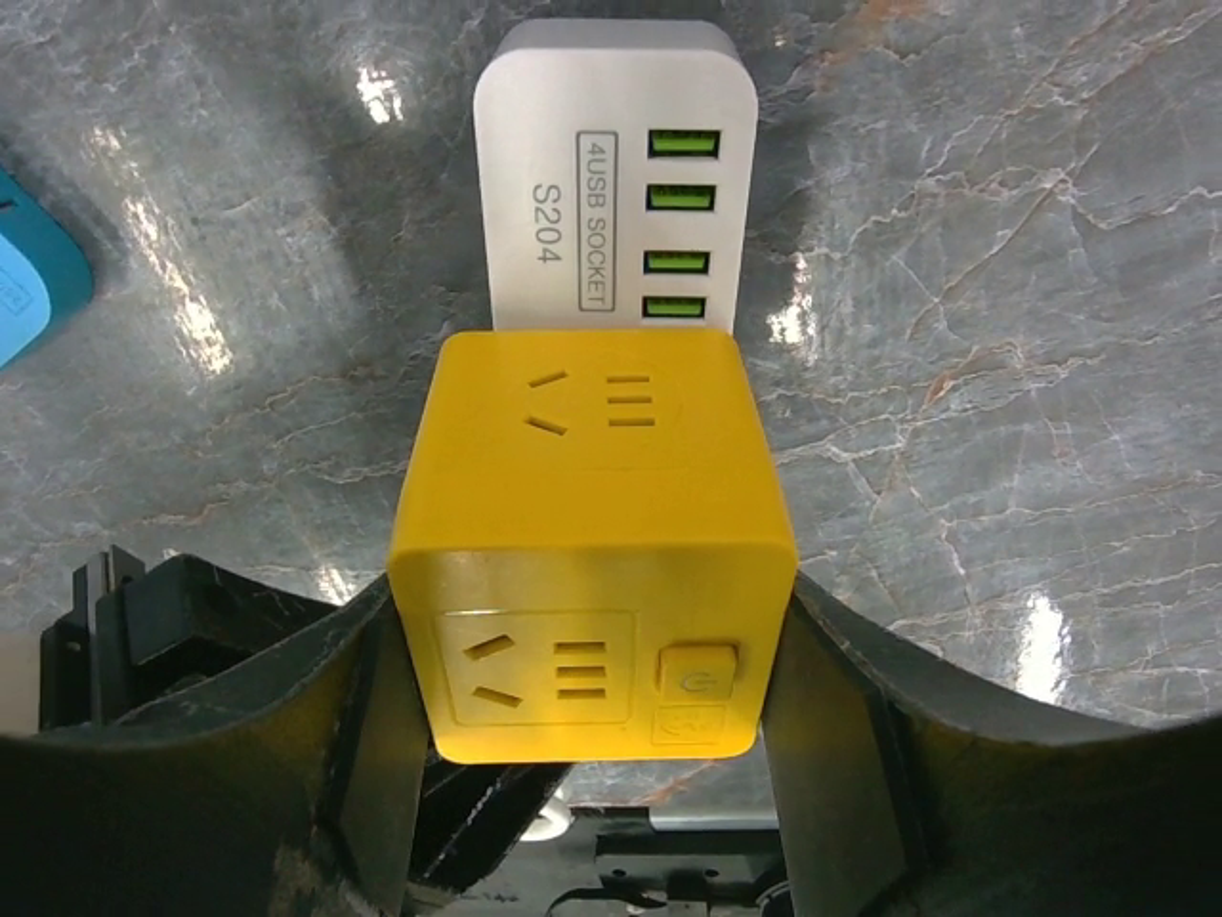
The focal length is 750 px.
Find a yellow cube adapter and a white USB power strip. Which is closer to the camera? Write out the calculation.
Yellow cube adapter: at (592, 564), depth ≈ 10.7 cm
White USB power strip: at (613, 123), depth ≈ 12.9 cm
Compare the depths: 10.7 < 12.9
Answer: yellow cube adapter
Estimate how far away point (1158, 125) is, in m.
0.15
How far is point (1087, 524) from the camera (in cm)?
21.1
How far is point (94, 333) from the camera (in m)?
0.21
